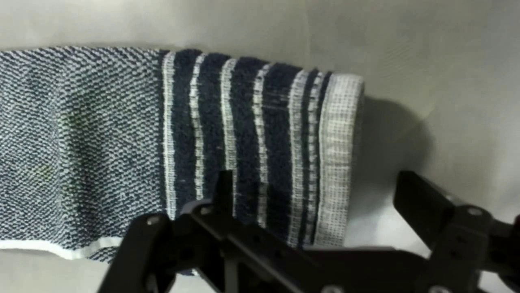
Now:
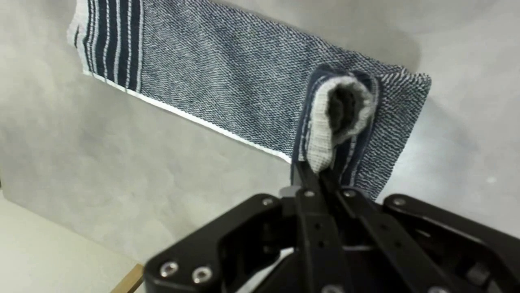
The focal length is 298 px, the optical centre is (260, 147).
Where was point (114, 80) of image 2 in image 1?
out of view
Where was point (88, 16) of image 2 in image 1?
out of view
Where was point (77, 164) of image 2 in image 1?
out of view
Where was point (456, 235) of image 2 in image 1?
on the gripper
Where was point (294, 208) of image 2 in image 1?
on the gripper
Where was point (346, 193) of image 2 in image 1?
on the gripper
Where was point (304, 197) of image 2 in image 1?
on the gripper
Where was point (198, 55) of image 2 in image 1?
out of view
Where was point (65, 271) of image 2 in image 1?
out of view
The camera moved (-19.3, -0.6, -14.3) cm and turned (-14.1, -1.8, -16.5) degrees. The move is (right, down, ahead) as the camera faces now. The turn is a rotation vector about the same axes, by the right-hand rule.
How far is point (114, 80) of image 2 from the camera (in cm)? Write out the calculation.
In image 1: out of view, so can't triangulate
Depth by eye: about 46.2 cm
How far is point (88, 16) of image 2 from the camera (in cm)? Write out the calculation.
In image 1: out of view, so can't triangulate
Depth by eye: about 43.9 cm
